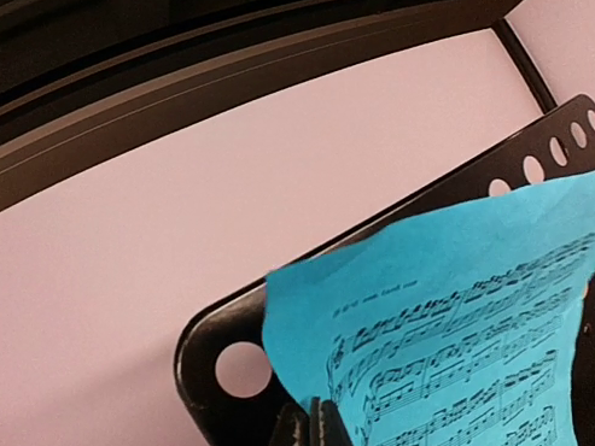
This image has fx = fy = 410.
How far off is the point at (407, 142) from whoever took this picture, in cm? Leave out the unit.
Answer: 64.5
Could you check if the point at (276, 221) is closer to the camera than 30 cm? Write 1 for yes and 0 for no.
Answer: 0
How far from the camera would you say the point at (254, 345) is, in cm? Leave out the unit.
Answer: 15.5
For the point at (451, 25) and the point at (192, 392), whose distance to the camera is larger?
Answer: point at (451, 25)
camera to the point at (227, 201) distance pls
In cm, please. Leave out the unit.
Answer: 54.7
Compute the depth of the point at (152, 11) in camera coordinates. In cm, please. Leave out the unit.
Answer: 223.1
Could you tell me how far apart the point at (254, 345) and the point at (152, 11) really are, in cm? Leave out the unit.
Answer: 263.2
